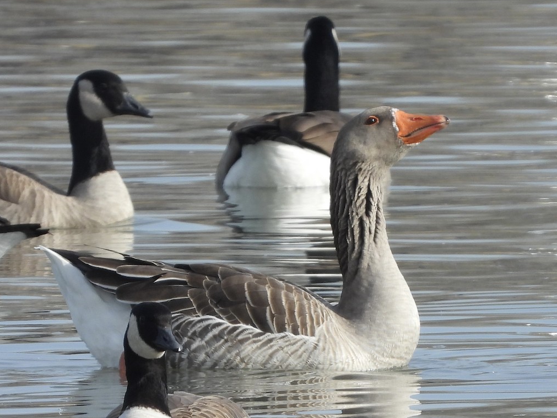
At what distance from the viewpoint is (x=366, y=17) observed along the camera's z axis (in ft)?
187

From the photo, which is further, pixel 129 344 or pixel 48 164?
pixel 48 164

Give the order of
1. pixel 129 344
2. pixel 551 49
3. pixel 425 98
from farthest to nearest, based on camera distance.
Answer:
pixel 551 49 > pixel 425 98 > pixel 129 344

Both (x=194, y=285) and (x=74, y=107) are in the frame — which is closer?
(x=194, y=285)

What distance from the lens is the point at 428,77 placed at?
44.9 metres

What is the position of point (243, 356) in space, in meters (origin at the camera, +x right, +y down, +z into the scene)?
(-0.21, 0.87, 17.81)

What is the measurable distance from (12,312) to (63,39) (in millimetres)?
31003

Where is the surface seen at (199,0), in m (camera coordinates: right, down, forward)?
(-1.60, -4.21, 60.85)

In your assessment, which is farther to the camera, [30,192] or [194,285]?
[30,192]

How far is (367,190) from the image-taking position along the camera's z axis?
1903 cm

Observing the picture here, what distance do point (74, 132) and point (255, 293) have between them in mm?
12512

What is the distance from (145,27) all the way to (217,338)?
36.7 m

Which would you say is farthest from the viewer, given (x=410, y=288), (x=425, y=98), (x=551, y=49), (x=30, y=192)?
(x=551, y=49)

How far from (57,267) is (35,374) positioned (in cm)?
94

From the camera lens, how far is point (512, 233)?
2606 centimetres

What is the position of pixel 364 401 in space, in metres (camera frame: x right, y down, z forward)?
(0.47, 1.05, 16.51)

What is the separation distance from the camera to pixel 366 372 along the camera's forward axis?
18.0 meters

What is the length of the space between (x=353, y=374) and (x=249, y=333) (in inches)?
26.3

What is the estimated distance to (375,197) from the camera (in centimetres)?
1901

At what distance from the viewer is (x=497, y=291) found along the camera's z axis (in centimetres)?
2151

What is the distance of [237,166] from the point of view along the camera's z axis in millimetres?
32032

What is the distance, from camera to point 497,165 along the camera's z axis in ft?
107

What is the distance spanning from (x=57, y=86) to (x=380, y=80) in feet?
15.7
